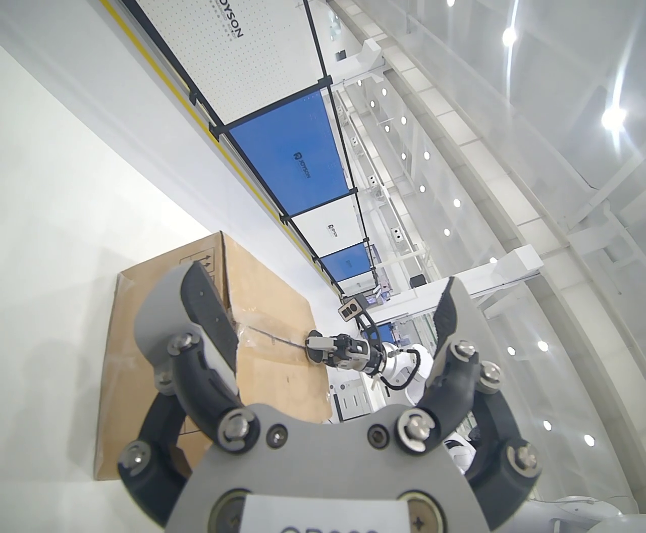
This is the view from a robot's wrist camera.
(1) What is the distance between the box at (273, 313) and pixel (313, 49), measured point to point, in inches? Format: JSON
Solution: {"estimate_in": 88.5}
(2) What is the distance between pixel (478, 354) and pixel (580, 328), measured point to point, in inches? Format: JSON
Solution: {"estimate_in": 242.9}
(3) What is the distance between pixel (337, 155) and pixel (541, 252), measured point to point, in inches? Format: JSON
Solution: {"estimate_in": 180.6}
